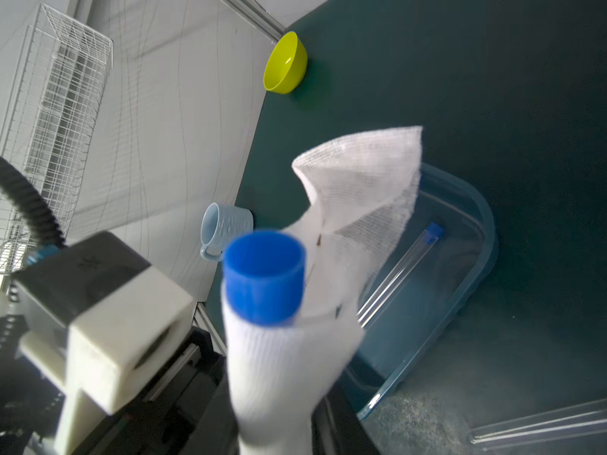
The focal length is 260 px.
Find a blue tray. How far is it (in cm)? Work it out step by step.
Location: (410, 321)
Opposite edges: (367, 415), (471, 185)
Apparent size = sqrt((471 - 367)**2 + (415 - 185)**2) = 252 px
Actual size ~ 24.2 cm
Depth = focal length * actual size / apparent size = 260 * 24.2 / 252 = 25.0 cm
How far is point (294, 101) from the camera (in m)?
0.55
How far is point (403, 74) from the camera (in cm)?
34.9
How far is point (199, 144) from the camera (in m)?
0.63
